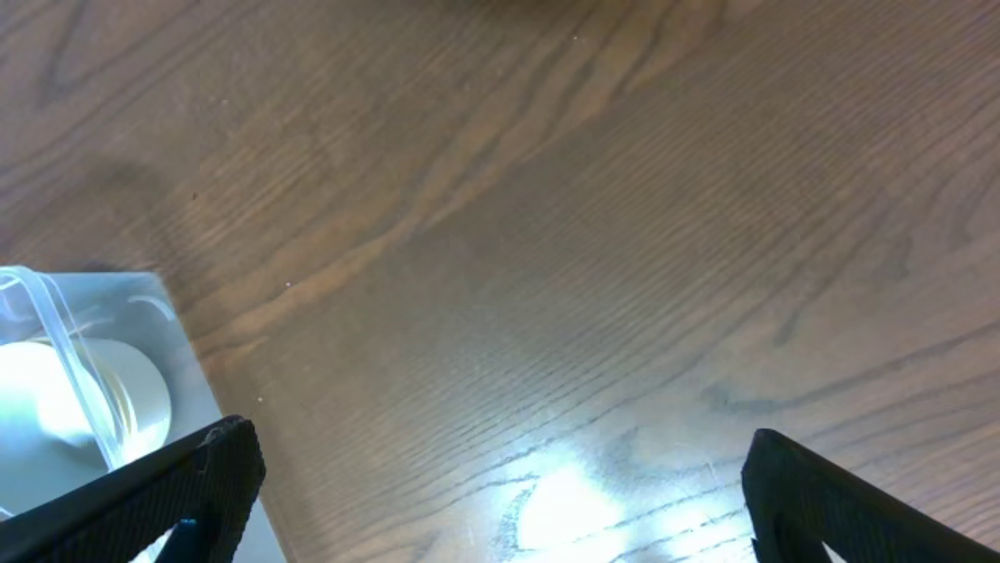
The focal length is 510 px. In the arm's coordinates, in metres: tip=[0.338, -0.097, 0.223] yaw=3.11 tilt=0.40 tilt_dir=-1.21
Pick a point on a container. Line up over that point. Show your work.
Container: at (141, 380)
Going straight down, the gripper lands at: (554, 311)
Error right in the picture ≈ -0.257 m
Error up in the picture ≈ -0.044 m
Picture right, in the arm's axes = (cos(yaw), sin(yaw)) = (cos(3.11), sin(3.11)) = (-1.000, 0.032)
Picture up, in the arm's axes = (-sin(yaw), cos(yaw)) = (-0.032, -1.000)
Move = error right × picture right + error up × picture up = -0.257 × (-1.000, 0.032) + (-0.044) × (-0.032, -1.000) = (0.258, 0.036) m
New position = tip + move = (0.338, -0.097) + (0.258, 0.036) = (0.596, -0.061) m
Distance to move = √(0.258² + 0.036²) = 0.260 m
Lined up before moving (within 0.02 m)? 0.260 ≥ 0.02, so no
